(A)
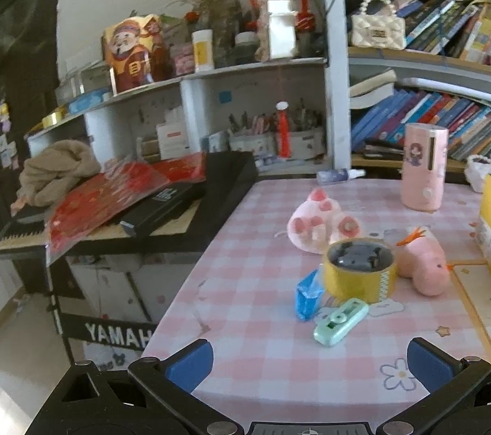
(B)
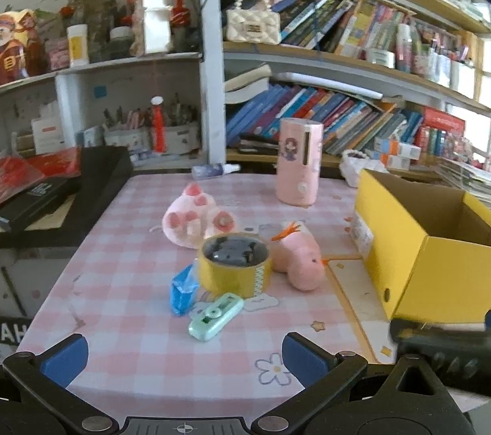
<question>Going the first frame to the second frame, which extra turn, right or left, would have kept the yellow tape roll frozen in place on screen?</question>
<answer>left</answer>
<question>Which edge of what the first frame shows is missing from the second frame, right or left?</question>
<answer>left</answer>
